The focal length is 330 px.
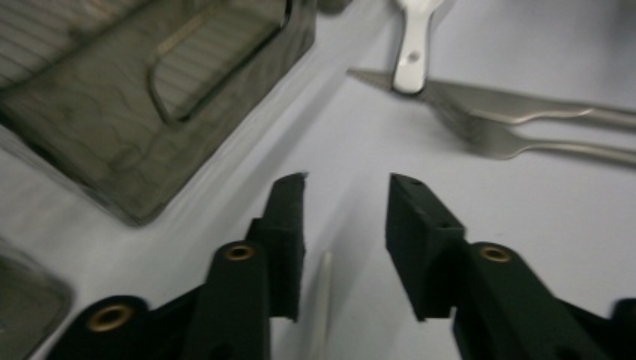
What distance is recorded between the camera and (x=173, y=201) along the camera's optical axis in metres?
0.144

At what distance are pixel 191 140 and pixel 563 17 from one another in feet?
0.848

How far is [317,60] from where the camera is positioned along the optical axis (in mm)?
193

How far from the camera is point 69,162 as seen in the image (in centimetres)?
9.6

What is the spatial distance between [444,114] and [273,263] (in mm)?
138

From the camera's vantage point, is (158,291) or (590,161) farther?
(590,161)

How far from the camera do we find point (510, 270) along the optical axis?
63 mm

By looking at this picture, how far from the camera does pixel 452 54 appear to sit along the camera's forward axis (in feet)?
0.657

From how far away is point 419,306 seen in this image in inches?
3.08

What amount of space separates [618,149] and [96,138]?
0.228m

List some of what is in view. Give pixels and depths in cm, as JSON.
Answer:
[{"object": "thin white chopstick", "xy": [323, 296], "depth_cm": 12.5}]

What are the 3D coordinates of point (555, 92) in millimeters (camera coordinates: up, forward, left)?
(51, 186, -137)

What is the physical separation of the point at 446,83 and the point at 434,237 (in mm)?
138

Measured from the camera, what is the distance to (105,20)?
85 millimetres

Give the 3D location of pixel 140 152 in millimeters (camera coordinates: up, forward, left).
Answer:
(10, 114, 63)

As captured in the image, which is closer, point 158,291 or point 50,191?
point 158,291

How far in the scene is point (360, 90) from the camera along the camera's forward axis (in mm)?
182

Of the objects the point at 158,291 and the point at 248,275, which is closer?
the point at 248,275
